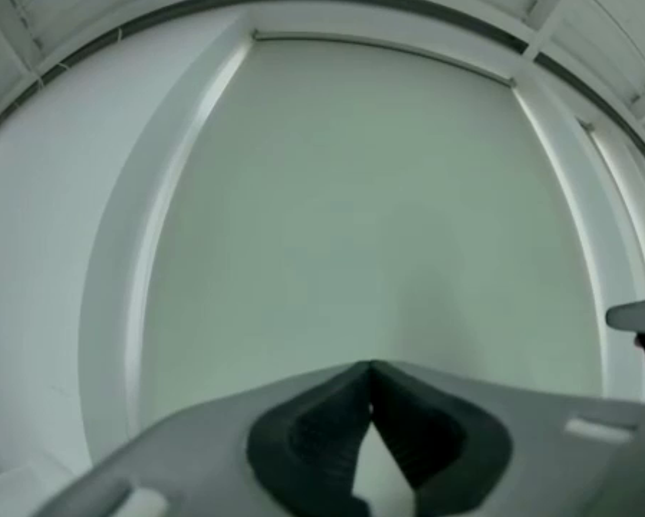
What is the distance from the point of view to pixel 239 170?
0.60m

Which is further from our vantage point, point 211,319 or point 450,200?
point 450,200

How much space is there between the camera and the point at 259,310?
0.48 meters

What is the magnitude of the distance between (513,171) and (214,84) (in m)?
1.27

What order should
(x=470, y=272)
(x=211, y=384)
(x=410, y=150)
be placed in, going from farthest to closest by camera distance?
(x=410, y=150) → (x=470, y=272) → (x=211, y=384)

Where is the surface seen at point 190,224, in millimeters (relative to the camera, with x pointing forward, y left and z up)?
(549, 356, 88)

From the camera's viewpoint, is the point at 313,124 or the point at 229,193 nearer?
the point at 229,193

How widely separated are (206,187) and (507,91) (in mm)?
1760

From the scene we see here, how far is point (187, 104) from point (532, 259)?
50.12 inches

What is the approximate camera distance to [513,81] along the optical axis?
0.85 m

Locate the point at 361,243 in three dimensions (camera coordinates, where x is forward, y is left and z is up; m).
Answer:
(0.528, -0.095, 0.038)

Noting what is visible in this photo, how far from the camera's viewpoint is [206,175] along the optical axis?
0.60m

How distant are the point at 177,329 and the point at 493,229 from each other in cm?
91.7

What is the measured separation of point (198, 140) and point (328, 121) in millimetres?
444

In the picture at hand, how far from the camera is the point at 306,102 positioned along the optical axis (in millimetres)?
706

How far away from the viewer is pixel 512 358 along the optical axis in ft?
1.39

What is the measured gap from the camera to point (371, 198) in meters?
0.57

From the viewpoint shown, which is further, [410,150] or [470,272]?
[410,150]

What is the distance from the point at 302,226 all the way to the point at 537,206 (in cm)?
89.8

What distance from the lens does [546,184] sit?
0.63m

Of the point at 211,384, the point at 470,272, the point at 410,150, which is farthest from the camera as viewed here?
the point at 410,150

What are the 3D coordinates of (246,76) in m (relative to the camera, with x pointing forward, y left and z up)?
(0.773, 0.359, 0.783)

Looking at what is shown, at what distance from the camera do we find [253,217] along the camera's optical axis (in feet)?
1.81
